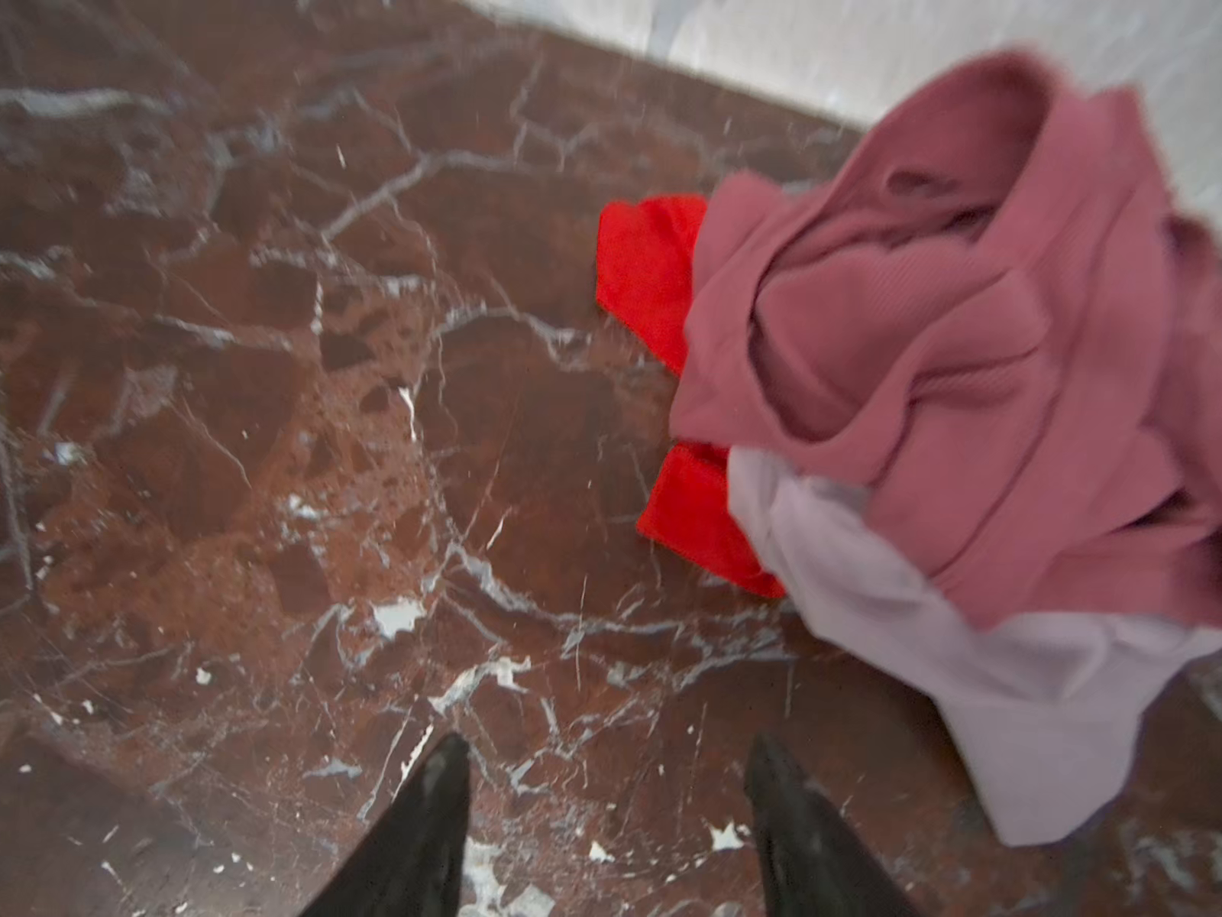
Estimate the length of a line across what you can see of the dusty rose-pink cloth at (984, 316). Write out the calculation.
Physical span ≈ 18.0 cm
Endpoints: (984, 58), (984, 628)
Apparent span = 628 - 58 = 570 px
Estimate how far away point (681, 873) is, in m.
0.196
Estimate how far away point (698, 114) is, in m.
0.338
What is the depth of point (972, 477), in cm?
14.3
